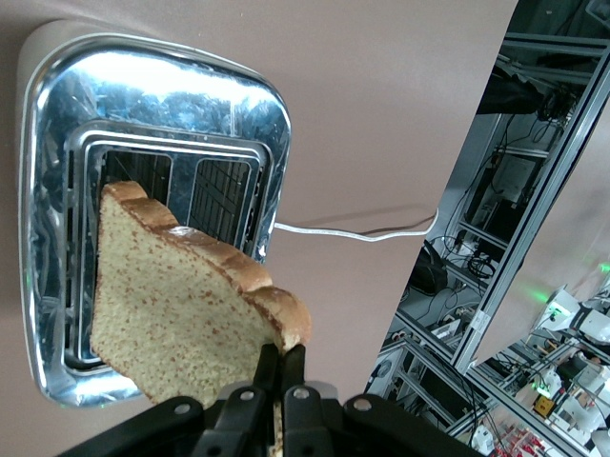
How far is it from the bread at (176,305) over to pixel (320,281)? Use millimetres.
452 mm
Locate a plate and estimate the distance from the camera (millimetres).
not in the image
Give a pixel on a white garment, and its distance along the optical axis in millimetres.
white garment not found
